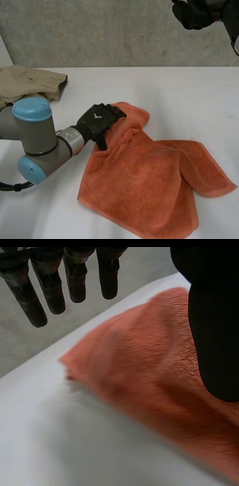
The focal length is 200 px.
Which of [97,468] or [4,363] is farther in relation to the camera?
[4,363]

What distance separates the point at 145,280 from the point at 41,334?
1.803 feet

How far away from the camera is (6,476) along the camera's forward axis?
15.2 cm

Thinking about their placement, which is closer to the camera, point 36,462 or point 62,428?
point 36,462

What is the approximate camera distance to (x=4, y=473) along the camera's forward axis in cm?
15.6

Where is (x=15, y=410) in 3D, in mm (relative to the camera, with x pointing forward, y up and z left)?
(261, -60, 143)

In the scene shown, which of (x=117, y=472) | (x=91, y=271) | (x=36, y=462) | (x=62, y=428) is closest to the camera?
(x=117, y=472)

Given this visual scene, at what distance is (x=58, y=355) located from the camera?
43.1 cm

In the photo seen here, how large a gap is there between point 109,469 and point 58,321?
557 millimetres

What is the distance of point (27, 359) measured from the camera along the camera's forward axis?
1.807 feet

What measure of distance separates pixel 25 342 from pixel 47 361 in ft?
0.574

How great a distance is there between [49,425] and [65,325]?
48.6 cm

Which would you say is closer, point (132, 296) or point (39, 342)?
point (39, 342)

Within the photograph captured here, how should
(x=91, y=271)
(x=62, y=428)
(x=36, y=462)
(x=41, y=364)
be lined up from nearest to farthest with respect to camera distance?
(x=36, y=462) < (x=62, y=428) < (x=41, y=364) < (x=91, y=271)

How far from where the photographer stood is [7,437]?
207 millimetres

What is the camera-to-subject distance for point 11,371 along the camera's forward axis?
1.670 feet

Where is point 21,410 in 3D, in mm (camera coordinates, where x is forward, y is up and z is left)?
(253, -58, 130)

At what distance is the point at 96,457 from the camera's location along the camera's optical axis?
140mm

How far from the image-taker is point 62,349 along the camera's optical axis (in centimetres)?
46.2

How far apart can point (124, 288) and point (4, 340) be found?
50.3 cm

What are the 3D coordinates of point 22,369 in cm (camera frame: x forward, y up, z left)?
(47.1, -0.8, 23.8)

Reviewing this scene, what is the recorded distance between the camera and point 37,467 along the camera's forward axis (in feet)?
0.487

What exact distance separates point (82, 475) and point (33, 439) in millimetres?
78
